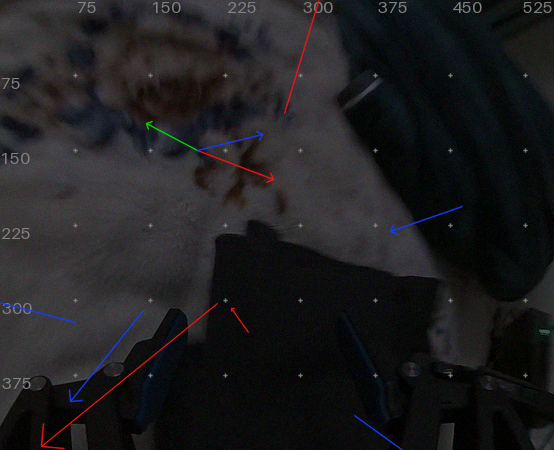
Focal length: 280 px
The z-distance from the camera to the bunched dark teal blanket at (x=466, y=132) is 264 millimeters.
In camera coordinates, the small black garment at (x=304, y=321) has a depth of 158 millimeters.
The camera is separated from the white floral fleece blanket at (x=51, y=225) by 95 millimeters.
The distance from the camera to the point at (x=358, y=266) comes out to 205 millimeters.
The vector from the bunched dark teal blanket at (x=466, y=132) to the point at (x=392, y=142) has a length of 113 millimeters.
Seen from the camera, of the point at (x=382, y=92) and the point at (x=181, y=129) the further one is the point at (x=382, y=92).
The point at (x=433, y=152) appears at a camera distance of 261 millimeters.
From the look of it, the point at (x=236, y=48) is 184 millimeters from the camera.
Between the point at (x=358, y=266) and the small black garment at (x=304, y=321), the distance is 70 millimeters.
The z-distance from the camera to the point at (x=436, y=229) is 277 millimeters.
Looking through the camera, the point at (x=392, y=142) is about 255 millimeters away.
